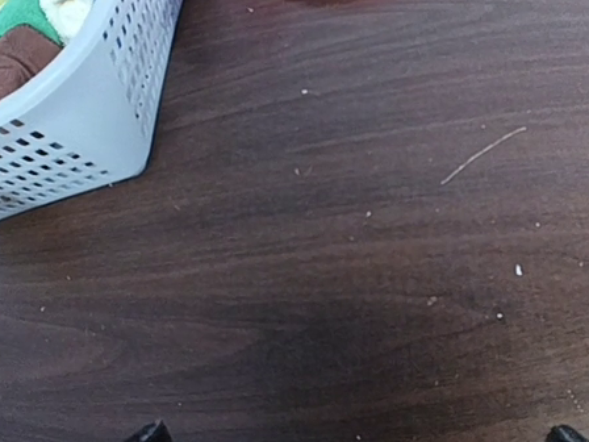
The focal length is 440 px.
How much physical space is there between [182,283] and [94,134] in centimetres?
8.6

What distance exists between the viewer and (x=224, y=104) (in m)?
0.262

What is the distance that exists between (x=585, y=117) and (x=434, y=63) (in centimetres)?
9.0

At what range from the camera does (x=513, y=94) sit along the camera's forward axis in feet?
0.686

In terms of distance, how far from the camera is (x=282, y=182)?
222mm

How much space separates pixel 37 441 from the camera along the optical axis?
0.193 meters

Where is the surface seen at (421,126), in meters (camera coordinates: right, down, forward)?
(0.064, -0.048, 0.215)

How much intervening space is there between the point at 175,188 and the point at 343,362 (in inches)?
5.25

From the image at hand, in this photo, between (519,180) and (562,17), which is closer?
(519,180)

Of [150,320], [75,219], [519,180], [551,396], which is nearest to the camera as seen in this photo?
[551,396]

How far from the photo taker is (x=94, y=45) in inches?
5.99

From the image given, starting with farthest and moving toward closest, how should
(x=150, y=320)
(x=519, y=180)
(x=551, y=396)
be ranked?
(x=150, y=320) → (x=519, y=180) → (x=551, y=396)

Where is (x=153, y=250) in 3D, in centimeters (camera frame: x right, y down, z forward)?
(-7.5, 1.5, 22.6)

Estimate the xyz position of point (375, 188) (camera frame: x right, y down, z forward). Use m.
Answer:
(0.038, -0.015, 0.205)

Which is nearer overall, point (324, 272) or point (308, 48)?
point (324, 272)

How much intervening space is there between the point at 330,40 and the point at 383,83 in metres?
0.055

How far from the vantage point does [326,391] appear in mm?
168

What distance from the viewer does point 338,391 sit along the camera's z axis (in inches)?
6.58

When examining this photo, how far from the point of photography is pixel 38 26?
29.0 cm

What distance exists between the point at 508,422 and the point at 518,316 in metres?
0.043

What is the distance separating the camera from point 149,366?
0.196 metres

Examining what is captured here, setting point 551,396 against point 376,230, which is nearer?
point 551,396

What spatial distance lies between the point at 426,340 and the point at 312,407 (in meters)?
0.053
